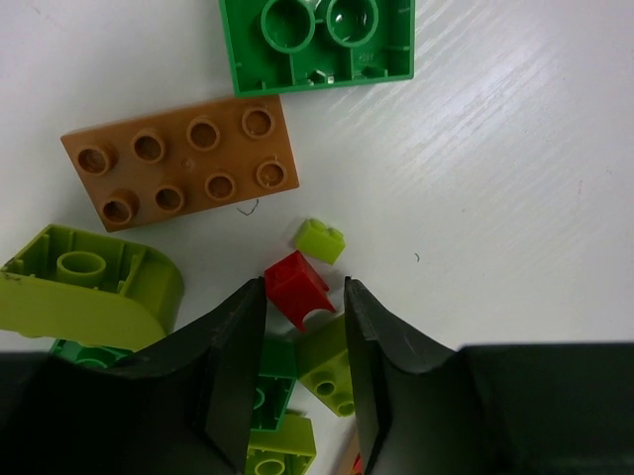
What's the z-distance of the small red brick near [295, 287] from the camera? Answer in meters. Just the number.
0.140
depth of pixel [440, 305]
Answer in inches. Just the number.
6.7
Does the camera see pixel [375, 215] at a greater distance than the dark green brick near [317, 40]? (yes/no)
Yes.
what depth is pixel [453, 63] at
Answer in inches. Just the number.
4.9
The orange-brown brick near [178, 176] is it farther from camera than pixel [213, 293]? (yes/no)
No.
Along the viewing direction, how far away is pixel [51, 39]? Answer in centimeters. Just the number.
10.5
